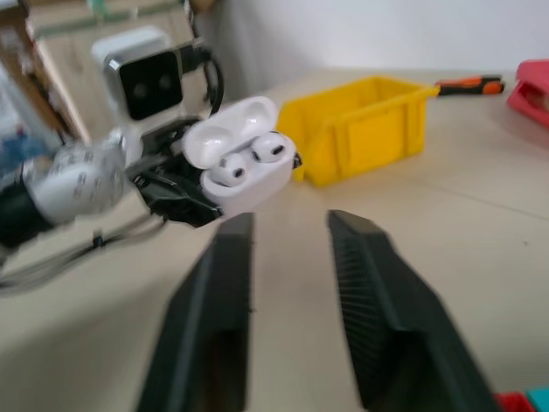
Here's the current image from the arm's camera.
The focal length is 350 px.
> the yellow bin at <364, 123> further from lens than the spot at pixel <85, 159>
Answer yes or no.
Yes.
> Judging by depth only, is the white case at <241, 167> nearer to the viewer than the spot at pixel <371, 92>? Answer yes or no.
Yes.
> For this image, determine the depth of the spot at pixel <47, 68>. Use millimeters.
852 millimeters from the camera.
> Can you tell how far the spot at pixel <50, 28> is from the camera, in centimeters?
I'd say 81.9 centimeters.
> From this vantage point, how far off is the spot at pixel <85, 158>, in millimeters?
I'd say 270 millimeters.
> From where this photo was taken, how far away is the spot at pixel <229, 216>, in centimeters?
Close to 18.4 centimeters.
